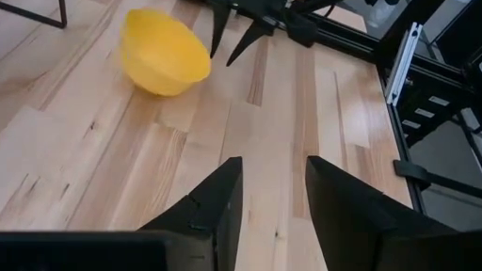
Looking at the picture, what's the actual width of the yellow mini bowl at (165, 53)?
0.114 m
